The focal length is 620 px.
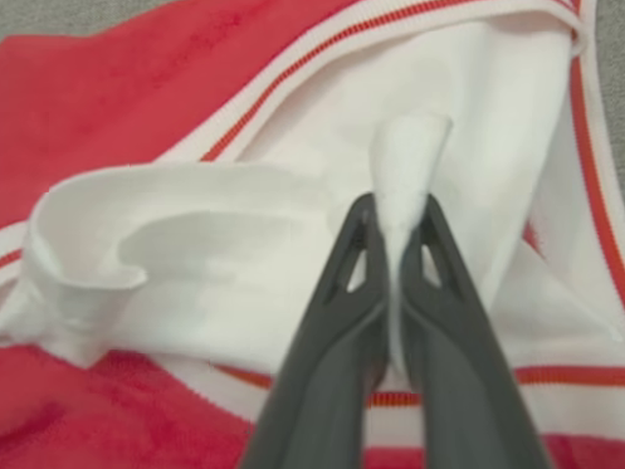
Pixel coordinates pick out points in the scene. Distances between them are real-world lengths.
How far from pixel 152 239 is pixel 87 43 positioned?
0.326 ft

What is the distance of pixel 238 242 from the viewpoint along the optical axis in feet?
0.41

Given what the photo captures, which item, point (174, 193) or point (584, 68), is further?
point (584, 68)

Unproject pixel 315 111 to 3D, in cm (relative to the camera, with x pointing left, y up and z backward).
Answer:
(-0.1, 2.6, -12.9)

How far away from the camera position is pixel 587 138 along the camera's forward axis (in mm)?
145

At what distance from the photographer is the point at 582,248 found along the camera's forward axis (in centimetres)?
13.4

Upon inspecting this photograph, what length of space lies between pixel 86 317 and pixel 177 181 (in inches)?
1.23

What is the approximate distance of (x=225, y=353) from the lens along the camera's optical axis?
0.12m

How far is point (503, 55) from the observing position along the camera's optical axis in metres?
0.12

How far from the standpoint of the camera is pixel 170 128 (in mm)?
158

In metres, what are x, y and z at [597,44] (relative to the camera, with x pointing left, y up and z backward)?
(-0.077, 0.051, -0.156)

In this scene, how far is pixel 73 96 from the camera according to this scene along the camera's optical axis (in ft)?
0.61

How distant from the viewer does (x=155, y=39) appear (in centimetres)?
18.6

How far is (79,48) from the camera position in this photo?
193 millimetres

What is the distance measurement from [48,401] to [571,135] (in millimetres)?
137

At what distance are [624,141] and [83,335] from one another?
0.424 ft

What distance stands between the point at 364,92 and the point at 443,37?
1.9cm

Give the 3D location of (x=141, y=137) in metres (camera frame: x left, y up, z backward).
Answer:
(0.044, 0.025, -0.162)

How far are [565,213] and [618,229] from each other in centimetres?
1.2

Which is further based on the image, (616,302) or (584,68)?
(584,68)
